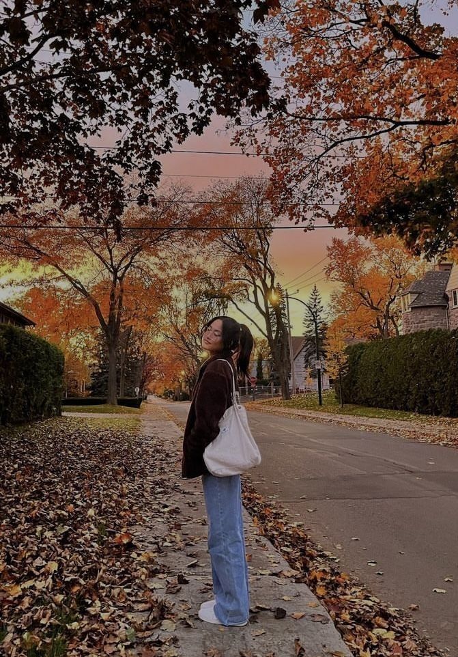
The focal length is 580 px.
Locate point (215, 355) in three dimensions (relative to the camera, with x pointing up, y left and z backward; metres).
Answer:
(-0.17, 0.09, -3.66)

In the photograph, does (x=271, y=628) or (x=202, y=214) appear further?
(x=202, y=214)

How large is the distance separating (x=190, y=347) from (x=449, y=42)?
41.1m

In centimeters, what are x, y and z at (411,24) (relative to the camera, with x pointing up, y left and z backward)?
(674, -404, -1288)

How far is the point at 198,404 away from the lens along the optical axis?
3.50 meters

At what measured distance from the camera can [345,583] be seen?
15.5 ft

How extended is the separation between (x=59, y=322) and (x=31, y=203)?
2044 cm

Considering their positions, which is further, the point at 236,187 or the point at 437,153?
the point at 236,187

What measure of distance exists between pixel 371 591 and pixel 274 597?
39.5 inches

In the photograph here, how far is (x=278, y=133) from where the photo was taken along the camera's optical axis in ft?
48.2

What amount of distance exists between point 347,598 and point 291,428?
15.3 meters

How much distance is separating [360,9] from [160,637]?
13371 mm

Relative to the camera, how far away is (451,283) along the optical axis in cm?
3866

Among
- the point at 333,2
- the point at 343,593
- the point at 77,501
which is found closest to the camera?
the point at 343,593

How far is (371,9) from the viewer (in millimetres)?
12633

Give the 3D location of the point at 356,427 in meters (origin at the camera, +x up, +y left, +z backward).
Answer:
(-3.33, -4.28, -19.52)

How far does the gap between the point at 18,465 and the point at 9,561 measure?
5075mm

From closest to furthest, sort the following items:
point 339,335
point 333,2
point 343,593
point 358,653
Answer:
1. point 358,653
2. point 343,593
3. point 333,2
4. point 339,335

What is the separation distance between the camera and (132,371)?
68062 millimetres

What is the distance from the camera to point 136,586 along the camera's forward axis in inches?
167

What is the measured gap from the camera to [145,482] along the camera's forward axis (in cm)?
873

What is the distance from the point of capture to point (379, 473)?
966 cm
